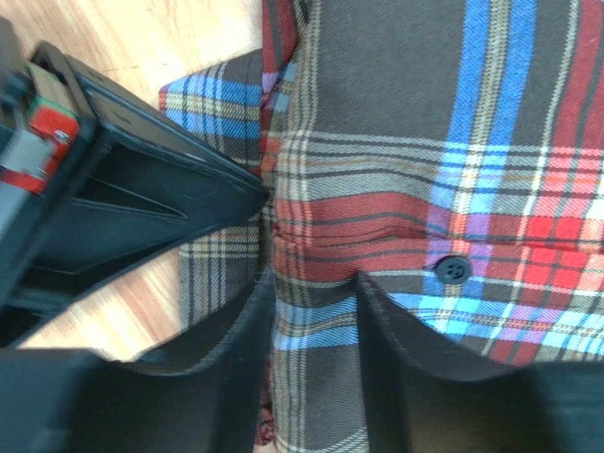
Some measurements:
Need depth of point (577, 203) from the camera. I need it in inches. 5.5
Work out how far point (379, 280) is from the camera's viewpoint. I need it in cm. 14.8
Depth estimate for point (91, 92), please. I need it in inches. 4.6
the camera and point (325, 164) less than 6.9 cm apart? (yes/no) no
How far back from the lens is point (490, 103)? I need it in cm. 13.2
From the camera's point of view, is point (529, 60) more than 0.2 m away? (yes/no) no
